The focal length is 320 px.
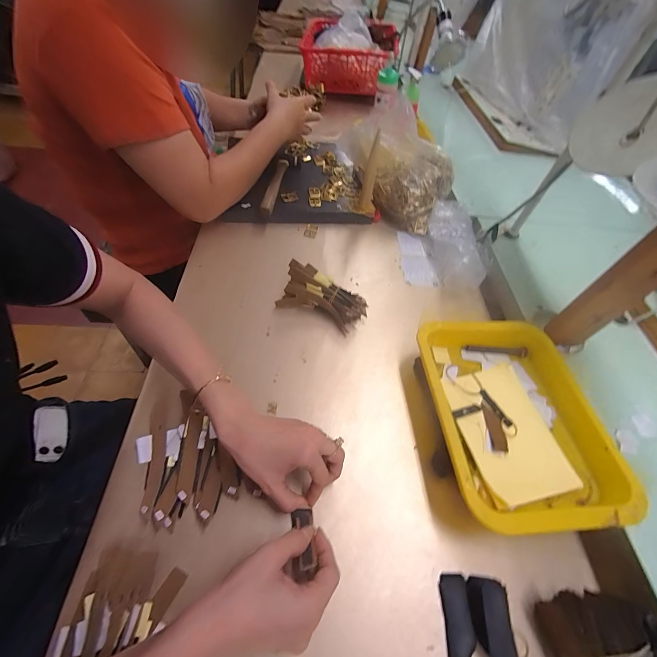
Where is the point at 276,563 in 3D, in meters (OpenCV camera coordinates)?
(-0.043, 0.197, 0.263)

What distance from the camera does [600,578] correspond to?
0.322 m

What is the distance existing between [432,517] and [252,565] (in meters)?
0.204

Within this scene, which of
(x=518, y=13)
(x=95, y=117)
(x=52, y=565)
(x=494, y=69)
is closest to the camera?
(x=52, y=565)

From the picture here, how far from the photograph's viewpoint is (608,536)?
334mm

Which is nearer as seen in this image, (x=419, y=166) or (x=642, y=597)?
(x=642, y=597)

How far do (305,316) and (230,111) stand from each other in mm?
544

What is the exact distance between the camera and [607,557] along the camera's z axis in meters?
0.327

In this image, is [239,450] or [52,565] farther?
[52,565]

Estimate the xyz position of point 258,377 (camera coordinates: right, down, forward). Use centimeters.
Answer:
(-9.6, 6.8, 43.5)

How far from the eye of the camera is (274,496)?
317 mm

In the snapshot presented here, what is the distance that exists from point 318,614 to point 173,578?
0.151 meters

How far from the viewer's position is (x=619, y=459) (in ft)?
1.146

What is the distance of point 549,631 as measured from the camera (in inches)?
11.62

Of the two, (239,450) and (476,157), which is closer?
(239,450)

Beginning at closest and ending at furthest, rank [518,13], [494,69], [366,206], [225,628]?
[225,628], [366,206], [518,13], [494,69]

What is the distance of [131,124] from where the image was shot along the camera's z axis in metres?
0.432

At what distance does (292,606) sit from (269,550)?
43 millimetres

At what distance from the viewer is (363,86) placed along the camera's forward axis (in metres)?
0.964

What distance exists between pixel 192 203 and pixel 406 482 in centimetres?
53.7

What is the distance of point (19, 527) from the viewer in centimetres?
34.2

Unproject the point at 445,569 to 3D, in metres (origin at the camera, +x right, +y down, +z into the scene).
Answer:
(0.121, 0.250, 0.326)

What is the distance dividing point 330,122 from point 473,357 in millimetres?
833
